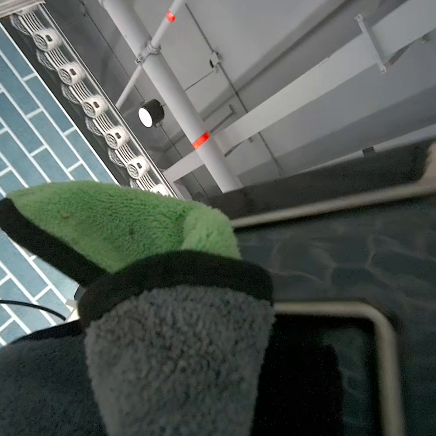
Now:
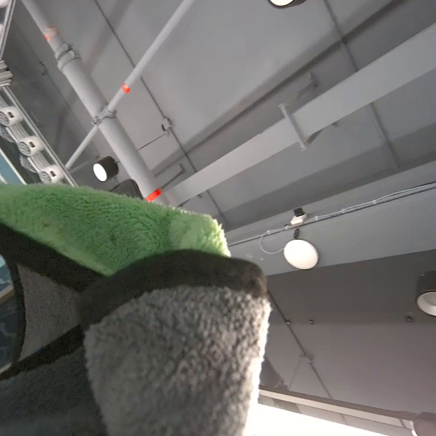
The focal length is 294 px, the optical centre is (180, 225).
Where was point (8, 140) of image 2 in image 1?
[48, 67]
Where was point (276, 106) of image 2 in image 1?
[351, 19]
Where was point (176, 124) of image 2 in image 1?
[226, 58]
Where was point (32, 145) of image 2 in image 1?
[73, 72]
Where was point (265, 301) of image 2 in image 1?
on the gripper
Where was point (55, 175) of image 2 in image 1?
[99, 106]
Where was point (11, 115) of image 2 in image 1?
[49, 38]
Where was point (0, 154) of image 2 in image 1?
[41, 83]
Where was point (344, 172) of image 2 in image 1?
[432, 101]
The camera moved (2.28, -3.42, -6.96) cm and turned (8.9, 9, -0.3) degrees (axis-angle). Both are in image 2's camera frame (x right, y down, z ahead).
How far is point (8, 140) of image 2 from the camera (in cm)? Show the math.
Same point in image 1: (48, 67)
Lens distortion: small, but non-square pixels can throw off triangulation
Depth by eye ~ 68.9 cm
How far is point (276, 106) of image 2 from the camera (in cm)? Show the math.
Same point in image 1: (351, 19)
Lens distortion: small, but non-square pixels can throw off triangulation
Depth by eye ~ 214.8 cm
